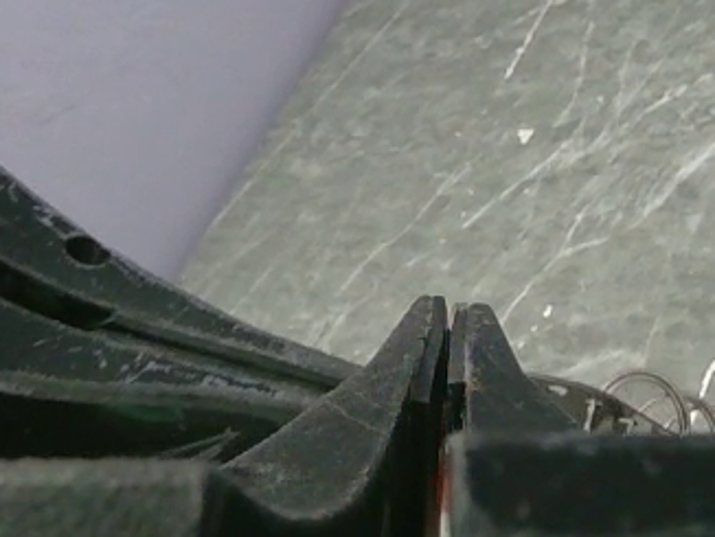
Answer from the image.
In camera coordinates, the point at <308, 419> has a depth of 96 mm.
From where the picture was taken, the point at <577, 310> is about 419 mm away.
Judging by eye, the point at <338, 167> is 663 mm from the camera.
Of the point at <648, 154> and the point at <180, 421>, the one nearer the lens is the point at <180, 421>.
The point at <606, 338> sits 398 mm from the camera.
In camera coordinates, the point at <650, 7> has a depth of 499 mm.
The 3D distance between the point at <308, 419> and the point at <606, 338> comes to 326 mm.
